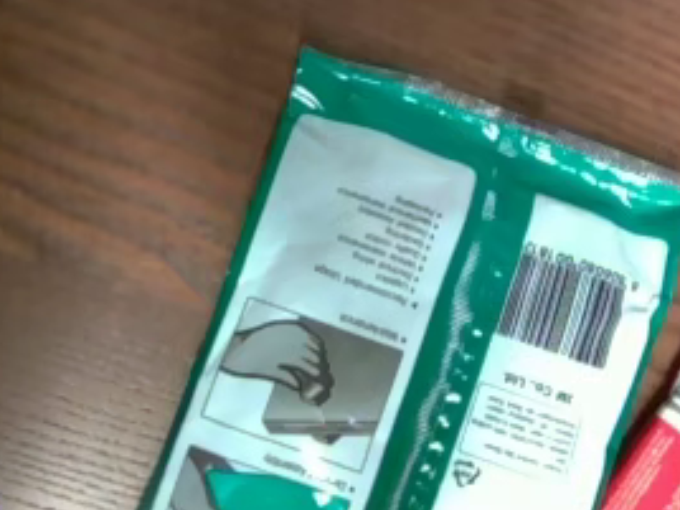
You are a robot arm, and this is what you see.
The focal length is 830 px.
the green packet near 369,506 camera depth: 24.8 cm
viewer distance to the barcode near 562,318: 25.8 cm
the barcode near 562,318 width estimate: 3.7 cm
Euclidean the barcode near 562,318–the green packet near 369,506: 8.3 cm
